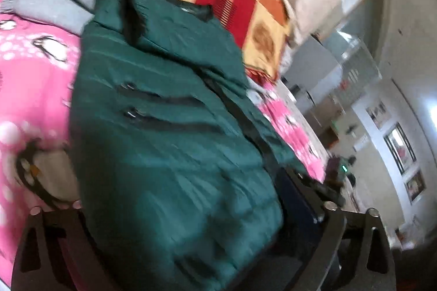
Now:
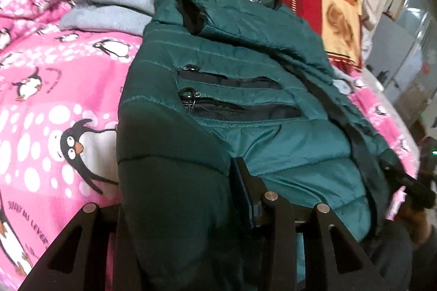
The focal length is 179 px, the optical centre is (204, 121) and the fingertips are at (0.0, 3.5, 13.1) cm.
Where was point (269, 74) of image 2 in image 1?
[194, 92]
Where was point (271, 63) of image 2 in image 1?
[195, 80]
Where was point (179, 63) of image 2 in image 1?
[118, 79]
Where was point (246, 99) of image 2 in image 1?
[175, 117]
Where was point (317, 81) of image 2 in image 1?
[233, 96]
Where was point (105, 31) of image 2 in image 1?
[43, 23]
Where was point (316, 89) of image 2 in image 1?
[232, 106]
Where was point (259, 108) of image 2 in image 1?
[186, 126]
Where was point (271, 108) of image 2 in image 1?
[196, 125]
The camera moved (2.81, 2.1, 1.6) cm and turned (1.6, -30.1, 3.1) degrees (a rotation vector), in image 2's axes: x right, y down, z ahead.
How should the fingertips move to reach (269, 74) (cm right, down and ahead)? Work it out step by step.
Match in image 1: (194, 92)
Lens distortion: too large to triangulate
Estimated depth ≈ 19.2 cm
Right of the camera ≈ 7.5 cm
Down from the camera ≈ -5.4 cm
From the fingertips = (right, down, depth) - fingertips = (7.5, -5.4, 19.2) - (0.0, 3.5, 13.1) = (7.5, -8.9, 6.1) cm
Is that point where the fingertips would close? no
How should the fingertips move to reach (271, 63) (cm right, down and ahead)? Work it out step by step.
Match in image 1: (195, 80)
Lens distortion: too large to triangulate
Estimated depth ≈ 22.3 cm
Right of the camera ≈ 9.2 cm
Down from the camera ≈ -7.8 cm
From the fingertips = (right, down, depth) - fingertips = (9.2, -7.8, 22.3) - (0.0, 3.5, 13.1) = (9.2, -11.3, 9.2) cm
Is that point where the fingertips would close? no
